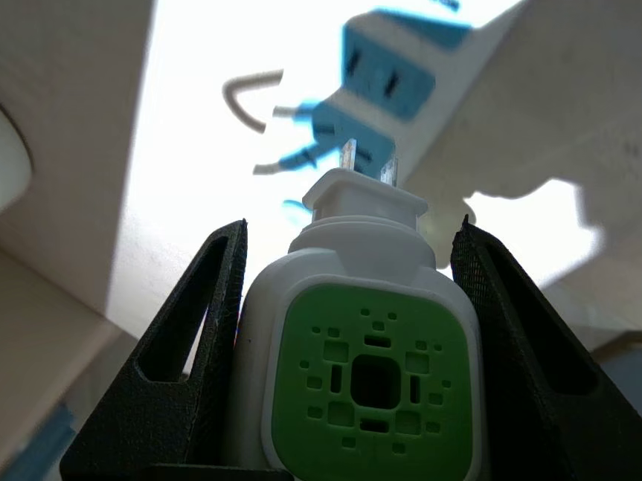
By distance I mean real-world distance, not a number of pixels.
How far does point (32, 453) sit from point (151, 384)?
0.358m

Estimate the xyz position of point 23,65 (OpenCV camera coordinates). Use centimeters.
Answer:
(-15.6, -9.2, 25.0)

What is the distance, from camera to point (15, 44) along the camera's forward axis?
24.2 cm

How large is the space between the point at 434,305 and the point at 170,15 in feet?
0.559

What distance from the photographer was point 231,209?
25.5 centimetres

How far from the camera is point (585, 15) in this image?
14.4cm

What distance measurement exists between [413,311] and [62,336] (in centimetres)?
40.1

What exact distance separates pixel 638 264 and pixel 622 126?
3.019ft

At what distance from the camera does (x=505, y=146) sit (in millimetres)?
178

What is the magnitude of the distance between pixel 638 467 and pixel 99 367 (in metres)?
0.414

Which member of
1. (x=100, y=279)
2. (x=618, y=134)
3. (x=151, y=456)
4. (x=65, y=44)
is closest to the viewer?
(x=151, y=456)

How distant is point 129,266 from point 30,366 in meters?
0.129

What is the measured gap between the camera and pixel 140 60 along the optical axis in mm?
216

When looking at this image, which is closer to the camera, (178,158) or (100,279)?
(178,158)

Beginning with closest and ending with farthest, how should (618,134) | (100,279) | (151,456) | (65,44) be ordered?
1. (151,456)
2. (618,134)
3. (65,44)
4. (100,279)

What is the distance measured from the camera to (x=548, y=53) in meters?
0.153

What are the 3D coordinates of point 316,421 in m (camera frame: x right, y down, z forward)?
(-0.001, 0.028, 0.074)

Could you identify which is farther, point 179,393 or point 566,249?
point 566,249

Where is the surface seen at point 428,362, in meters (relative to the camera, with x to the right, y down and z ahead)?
(0.018, 0.021, 0.081)

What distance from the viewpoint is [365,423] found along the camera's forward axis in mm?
76

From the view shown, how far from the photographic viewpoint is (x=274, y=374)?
7.7 centimetres

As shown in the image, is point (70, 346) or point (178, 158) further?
point (70, 346)

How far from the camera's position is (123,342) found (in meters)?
0.422
